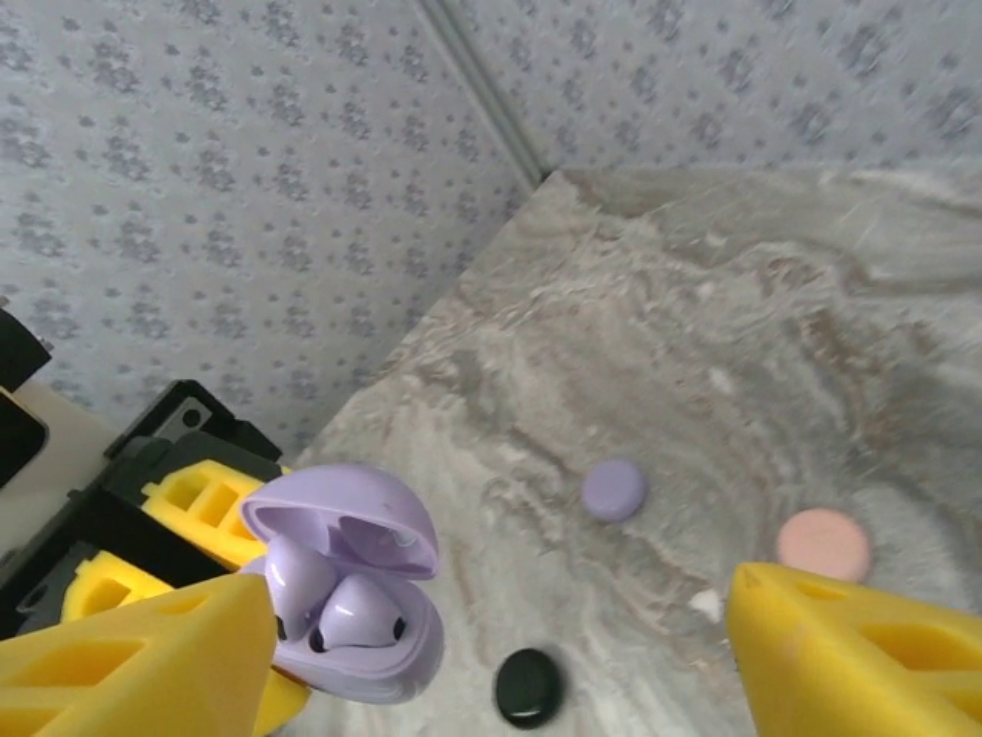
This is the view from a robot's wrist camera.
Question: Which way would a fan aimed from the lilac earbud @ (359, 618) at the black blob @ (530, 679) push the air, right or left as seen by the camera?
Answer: Right.

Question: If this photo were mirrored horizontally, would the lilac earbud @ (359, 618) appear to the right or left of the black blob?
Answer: Right.

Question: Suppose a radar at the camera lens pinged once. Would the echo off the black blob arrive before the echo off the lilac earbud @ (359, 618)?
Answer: No.

